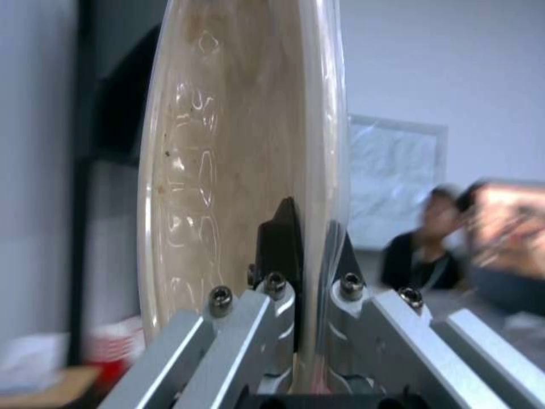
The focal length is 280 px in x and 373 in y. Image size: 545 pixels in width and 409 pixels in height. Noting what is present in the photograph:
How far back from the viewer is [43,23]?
72.6 centimetres

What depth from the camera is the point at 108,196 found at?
1.062 meters

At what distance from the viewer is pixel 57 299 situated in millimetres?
841

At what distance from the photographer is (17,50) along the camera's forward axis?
2.154ft

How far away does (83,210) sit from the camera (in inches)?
35.19

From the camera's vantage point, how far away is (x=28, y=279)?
747mm

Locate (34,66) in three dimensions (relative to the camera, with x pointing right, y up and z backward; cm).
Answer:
(-62.0, 26.8, -70.8)

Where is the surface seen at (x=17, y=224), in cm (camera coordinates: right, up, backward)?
(-65.3, -3.9, -69.9)

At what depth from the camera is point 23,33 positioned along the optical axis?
669 millimetres

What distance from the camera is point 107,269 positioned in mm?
1131

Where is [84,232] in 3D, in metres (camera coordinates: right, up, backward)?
(-0.633, -0.070, -0.917)

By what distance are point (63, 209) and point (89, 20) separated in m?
0.427

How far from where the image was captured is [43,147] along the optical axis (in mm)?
751
